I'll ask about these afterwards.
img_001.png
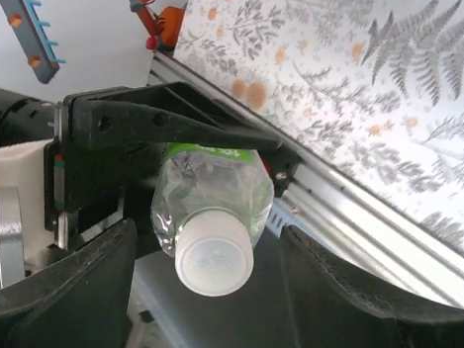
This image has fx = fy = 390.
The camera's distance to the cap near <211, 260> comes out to 15.3 cm.
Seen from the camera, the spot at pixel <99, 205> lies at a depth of 22.6 cm.
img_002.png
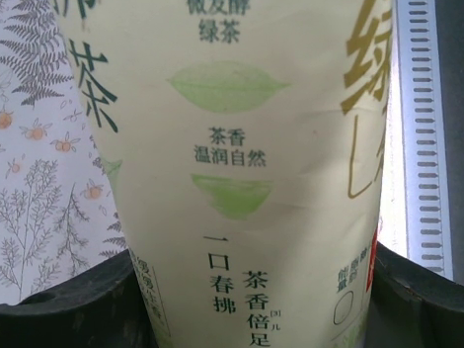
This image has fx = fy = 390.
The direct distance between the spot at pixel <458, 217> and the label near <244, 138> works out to 36.4 cm.
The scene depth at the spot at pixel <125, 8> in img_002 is 5.2 cm.
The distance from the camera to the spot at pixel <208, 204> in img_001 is 17.4 cm.
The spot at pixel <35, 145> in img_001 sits 18.2 cm from the camera.
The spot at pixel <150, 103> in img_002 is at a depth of 5.8 cm.
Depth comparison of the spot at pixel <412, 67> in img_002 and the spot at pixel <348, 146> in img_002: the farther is the spot at pixel <412, 67> in img_002.
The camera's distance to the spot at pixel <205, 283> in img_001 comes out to 15.6 cm.
